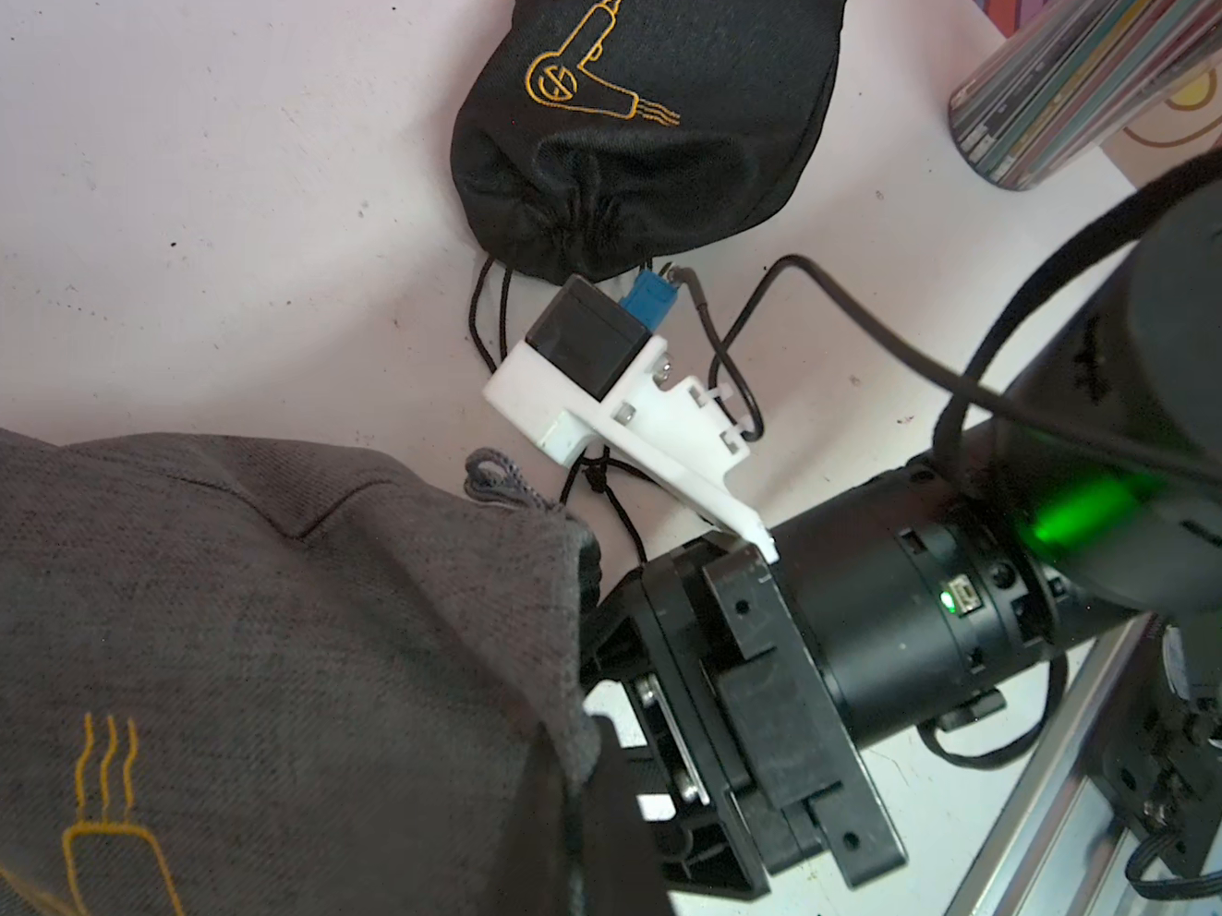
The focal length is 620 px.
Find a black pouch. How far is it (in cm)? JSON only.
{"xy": [643, 110], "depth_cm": 28.2}
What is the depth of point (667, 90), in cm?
29.4
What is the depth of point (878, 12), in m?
0.442
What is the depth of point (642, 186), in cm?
28.5
